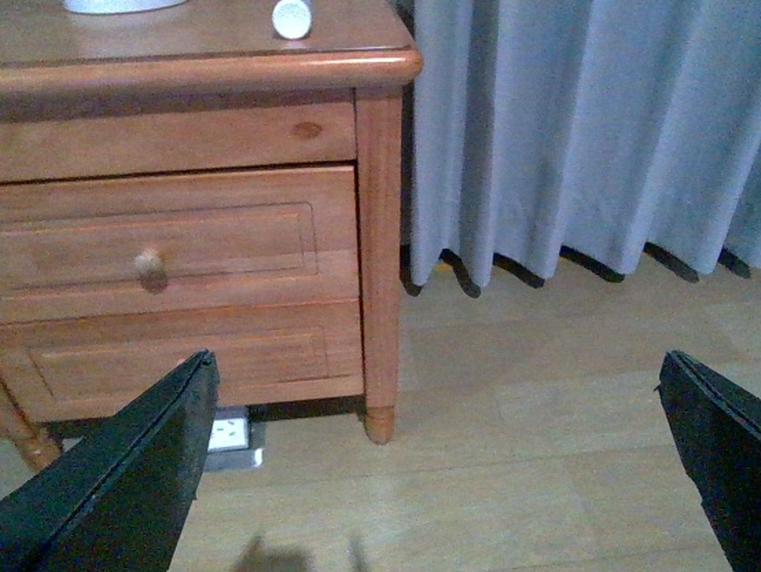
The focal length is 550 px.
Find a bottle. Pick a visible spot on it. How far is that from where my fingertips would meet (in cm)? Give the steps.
Where the fingertips would meet: at (434, 371), depth ~ 10.0 cm
Bottle: at (291, 15), depth ~ 43.2 cm
Forward = object depth - fingertip depth = 43.2 - 10.0 = 33.2 cm
Right of the fingertips ~ -8.7 cm
Down from the fingertips ~ -20.7 cm
Straight-line distance = sqrt(forward**2 + right**2 + down**2) = sqrt(33.2**2 + (-8.7)**2 + (-20.7)**2) = 40.1 cm
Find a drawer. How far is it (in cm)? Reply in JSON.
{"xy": [151, 249], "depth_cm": 50.6}
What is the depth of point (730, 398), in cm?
8.4
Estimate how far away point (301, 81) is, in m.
0.421
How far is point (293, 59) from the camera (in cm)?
41.4
